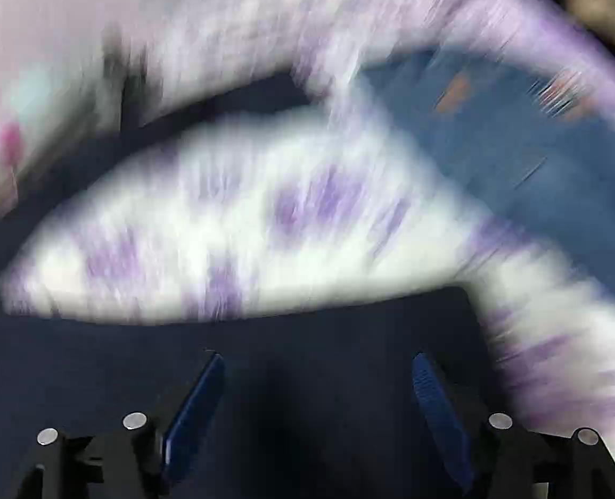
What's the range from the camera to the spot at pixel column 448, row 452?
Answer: 0.070 m
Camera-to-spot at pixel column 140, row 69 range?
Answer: 0.444 m
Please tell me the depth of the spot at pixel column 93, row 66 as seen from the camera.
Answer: 0.347 m
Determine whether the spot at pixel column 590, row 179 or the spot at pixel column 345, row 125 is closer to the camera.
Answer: the spot at pixel column 590, row 179
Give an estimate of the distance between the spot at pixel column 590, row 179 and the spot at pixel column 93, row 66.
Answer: 0.578 m
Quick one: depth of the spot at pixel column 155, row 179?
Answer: 0.269 m
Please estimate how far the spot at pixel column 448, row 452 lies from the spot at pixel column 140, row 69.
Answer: 0.611 m
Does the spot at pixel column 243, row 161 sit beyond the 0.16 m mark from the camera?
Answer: yes
